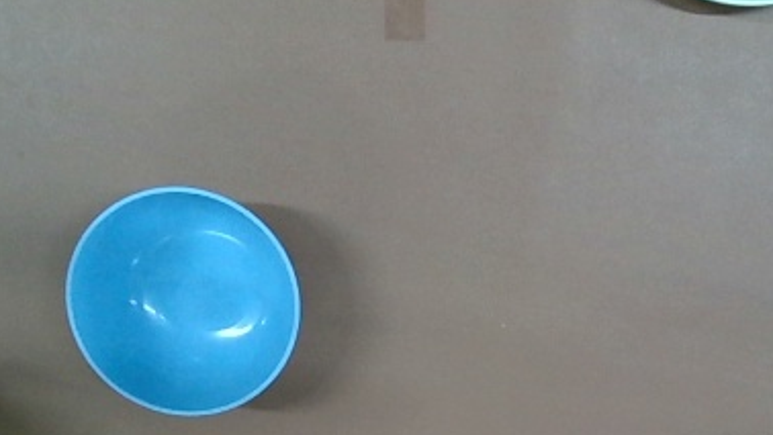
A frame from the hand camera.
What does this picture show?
An empty blue bowl sits on a plain brownish surface, with a bit of a pale green object at the edge of the view.
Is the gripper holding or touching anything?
No, nothing that can be seen.
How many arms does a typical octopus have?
Eight
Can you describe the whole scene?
The view looks down on a plain grey-brown surface with a shiny, empty blue bowl at the lower left. The rim of something pale green pokes in at the top right corner, and a small brown strip that looks like tape is at the top edge. The rest of the surface is mostly bare.
Planning a pinch grasp: is the blue bowl located at (180,303) narrower than the 9 cm finger gap? Write 1 for yes and 0 for no.
0
